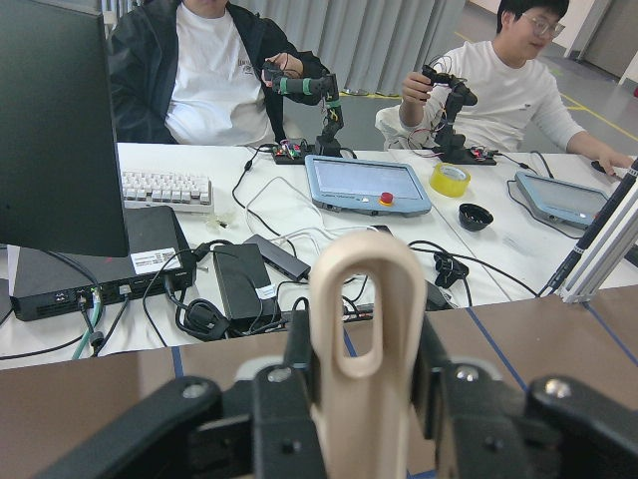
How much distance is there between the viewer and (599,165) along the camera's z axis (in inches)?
71.13

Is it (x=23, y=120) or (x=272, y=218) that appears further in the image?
(x=272, y=218)

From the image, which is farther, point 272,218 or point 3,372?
point 272,218

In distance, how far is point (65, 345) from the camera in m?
0.673

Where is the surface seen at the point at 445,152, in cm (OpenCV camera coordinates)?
(40.9, -28.9, 154.8)

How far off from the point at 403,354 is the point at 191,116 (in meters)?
1.511

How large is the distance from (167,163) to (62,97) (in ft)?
2.031

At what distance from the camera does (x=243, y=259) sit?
2.866 feet

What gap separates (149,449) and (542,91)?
198.4 centimetres

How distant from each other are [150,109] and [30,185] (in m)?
0.956

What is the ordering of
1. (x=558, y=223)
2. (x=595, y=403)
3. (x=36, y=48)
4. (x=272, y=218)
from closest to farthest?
1. (x=595, y=403)
2. (x=36, y=48)
3. (x=272, y=218)
4. (x=558, y=223)

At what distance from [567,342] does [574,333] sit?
0.137 feet

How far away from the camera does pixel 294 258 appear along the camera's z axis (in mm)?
909

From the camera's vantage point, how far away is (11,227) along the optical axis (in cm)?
64.8

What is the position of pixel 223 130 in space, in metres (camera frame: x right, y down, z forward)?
(-0.333, -0.362, 1.542)

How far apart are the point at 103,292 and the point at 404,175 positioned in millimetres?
879

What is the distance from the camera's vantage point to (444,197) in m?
1.336

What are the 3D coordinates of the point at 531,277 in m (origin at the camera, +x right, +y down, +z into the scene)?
(0.484, 0.092, 1.070)

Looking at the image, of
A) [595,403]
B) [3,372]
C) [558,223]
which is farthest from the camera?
[558,223]

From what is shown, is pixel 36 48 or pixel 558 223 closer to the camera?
pixel 36 48

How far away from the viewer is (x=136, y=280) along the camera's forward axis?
0.767 meters

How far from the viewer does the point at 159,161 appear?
1144mm

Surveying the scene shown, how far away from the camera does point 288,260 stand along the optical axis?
89.9 centimetres
